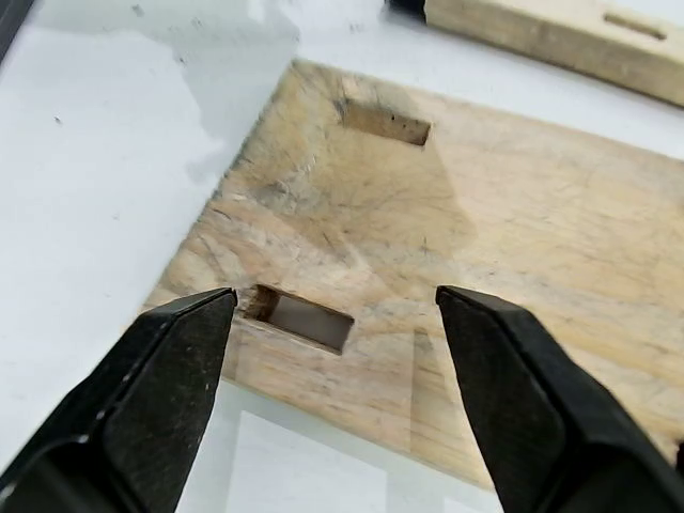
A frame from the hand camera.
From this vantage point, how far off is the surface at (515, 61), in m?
0.176 m
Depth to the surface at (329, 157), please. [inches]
5.1 in
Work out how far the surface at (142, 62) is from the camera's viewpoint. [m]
0.185 m
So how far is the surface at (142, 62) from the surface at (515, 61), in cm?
20.8 cm
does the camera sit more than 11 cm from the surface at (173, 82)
yes
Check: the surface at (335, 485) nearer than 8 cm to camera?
no
